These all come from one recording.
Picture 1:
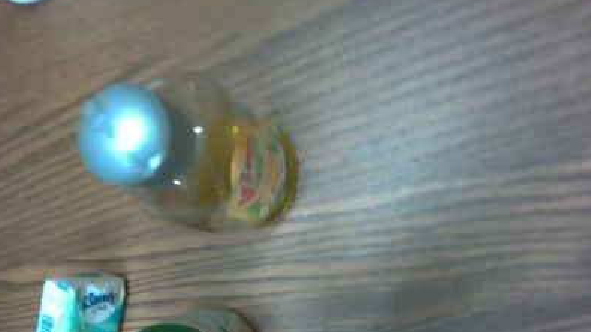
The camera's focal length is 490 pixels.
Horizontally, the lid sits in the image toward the left.
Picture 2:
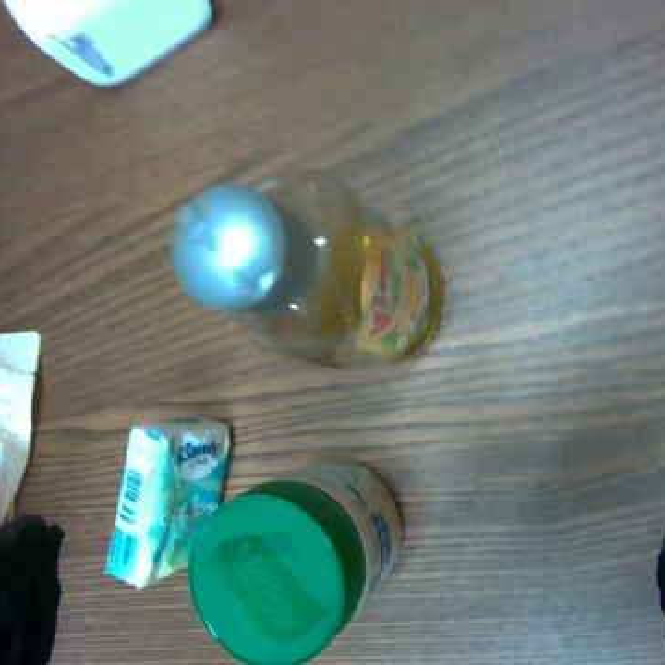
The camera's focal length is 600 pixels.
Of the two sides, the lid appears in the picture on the left.
